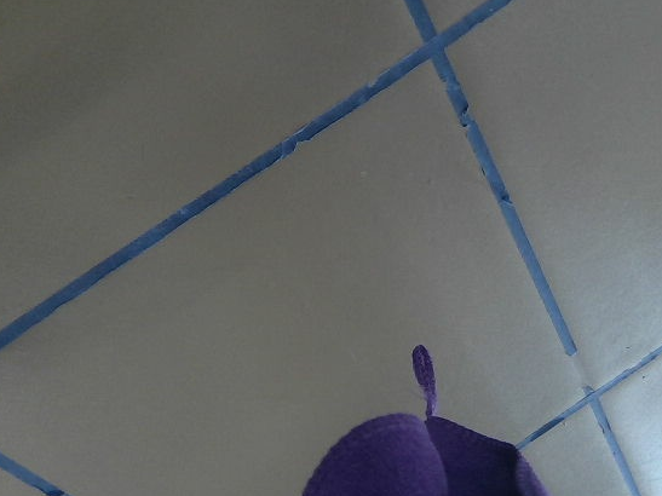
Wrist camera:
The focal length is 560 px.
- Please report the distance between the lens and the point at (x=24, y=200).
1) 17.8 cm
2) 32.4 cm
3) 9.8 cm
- 2
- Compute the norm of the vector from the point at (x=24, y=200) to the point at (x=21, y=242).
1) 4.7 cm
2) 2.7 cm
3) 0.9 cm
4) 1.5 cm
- 2
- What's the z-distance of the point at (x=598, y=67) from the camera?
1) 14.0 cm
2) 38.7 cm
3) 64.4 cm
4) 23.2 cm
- 2
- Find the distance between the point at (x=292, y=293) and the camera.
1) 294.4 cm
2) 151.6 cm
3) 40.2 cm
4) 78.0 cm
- 3
